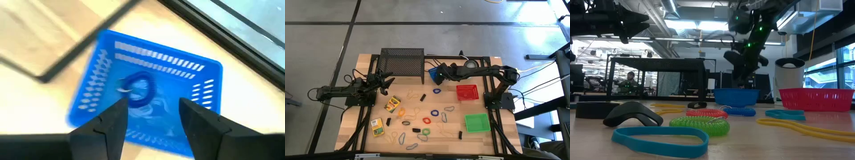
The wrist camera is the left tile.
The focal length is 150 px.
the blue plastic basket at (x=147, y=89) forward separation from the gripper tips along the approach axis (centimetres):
10
